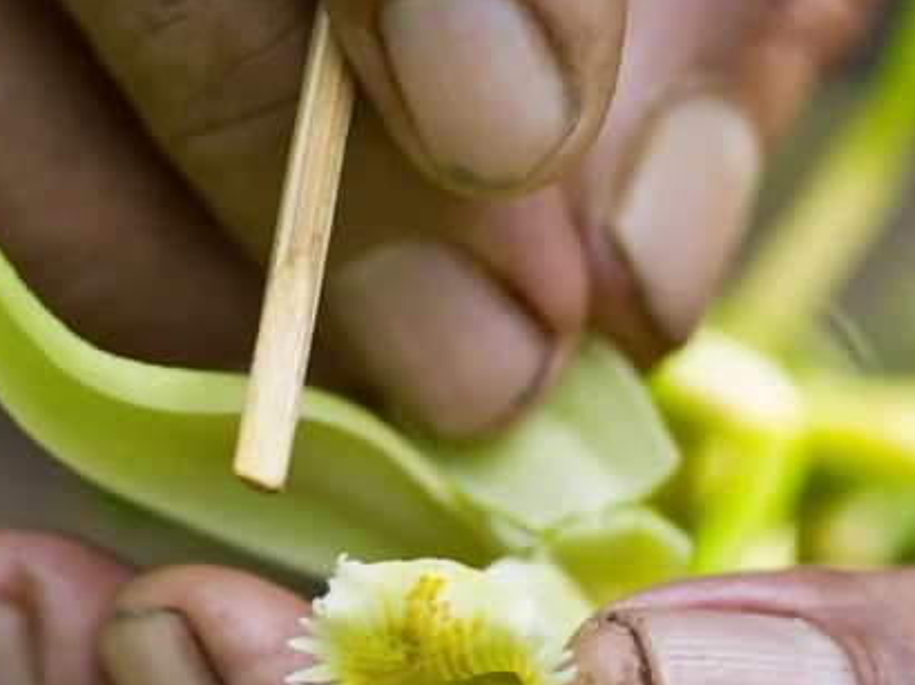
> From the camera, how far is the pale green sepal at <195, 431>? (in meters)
around 0.216 meters
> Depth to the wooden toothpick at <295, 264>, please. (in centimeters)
around 20.9 centimeters
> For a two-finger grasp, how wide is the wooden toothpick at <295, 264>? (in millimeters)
around 3 millimeters
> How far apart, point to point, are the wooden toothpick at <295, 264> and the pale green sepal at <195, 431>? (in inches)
around 0.5 inches
